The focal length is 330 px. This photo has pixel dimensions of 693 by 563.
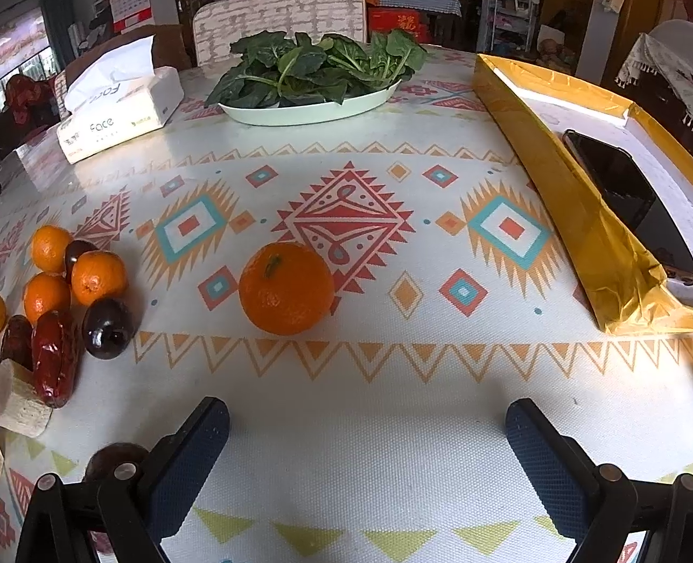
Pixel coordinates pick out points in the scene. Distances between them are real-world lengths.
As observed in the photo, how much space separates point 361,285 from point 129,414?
0.119 metres

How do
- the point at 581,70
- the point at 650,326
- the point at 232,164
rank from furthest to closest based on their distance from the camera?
the point at 581,70
the point at 232,164
the point at 650,326

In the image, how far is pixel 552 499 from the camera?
0.061 meters

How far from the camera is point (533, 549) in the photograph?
0.072 m

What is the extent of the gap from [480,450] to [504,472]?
1.3 centimetres

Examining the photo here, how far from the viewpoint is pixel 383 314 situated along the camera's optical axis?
135 mm

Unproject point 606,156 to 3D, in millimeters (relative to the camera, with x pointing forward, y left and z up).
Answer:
(197, -211, 109)

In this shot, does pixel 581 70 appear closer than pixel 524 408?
No

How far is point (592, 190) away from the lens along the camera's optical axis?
0.387ft

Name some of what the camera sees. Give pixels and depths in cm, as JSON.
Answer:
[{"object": "lone orange", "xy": [287, 289], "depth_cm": 11.1}]

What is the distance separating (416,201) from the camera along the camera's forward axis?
178mm

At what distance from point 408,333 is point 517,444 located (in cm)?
6.1

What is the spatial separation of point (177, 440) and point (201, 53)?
85.1 centimetres

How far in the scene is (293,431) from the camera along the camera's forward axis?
0.108 m

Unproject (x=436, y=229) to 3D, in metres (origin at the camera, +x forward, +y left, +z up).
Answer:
(0.164, -0.046, 0.027)

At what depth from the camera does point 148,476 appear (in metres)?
0.061

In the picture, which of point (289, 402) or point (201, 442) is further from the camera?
point (289, 402)

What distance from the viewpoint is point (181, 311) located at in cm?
14.2
